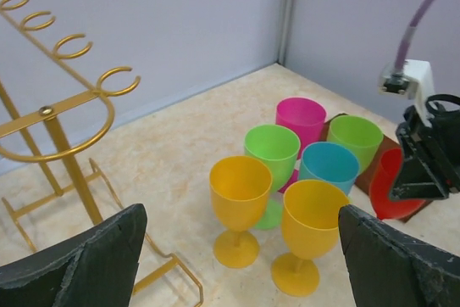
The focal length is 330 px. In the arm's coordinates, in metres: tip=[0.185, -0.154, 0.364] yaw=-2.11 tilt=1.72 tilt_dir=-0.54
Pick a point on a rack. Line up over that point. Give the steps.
Rack: pixel (47, 114)
Spot straight below the gripper: below the image
Gap right in the image: about -0.138 m
Gap up in the image: about 0.100 m
Image right, in the arm's axes = (cos(yaw), sin(yaw)) = (cos(-2.11), sin(-2.11)) = (-0.513, -0.858)
Image up, in the arm's axes = (-sin(yaw), cos(yaw)) = (0.858, -0.513)
Move = gap right * image right + gap up * image up = -0.138 * (-0.513, -0.858) + 0.100 * (0.858, -0.513) = (0.157, 0.067) m
Target = tip + move = (0.185, -0.154) + (0.157, 0.067) = (0.342, -0.087) m
Distance to move = sqrt(0.157^2 + 0.067^2) = 0.171 m
Lined up already (within 0.02 m)? 0.171 >= 0.02, so no
